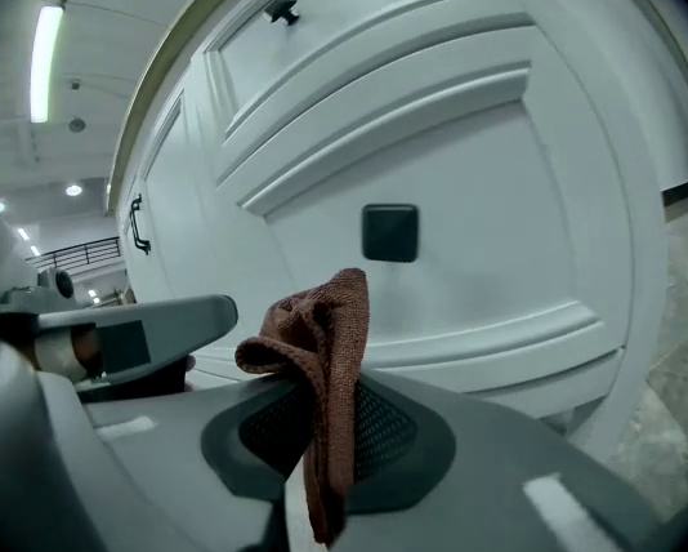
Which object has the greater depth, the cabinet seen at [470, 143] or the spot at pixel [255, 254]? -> spot at pixel [255, 254]
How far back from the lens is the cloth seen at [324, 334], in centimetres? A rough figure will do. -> 9
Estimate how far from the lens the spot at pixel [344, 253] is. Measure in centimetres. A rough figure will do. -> 13
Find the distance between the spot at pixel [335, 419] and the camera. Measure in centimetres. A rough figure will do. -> 8
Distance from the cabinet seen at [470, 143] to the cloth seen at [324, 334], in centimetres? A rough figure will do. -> 13
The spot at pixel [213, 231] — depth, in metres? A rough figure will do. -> 0.18
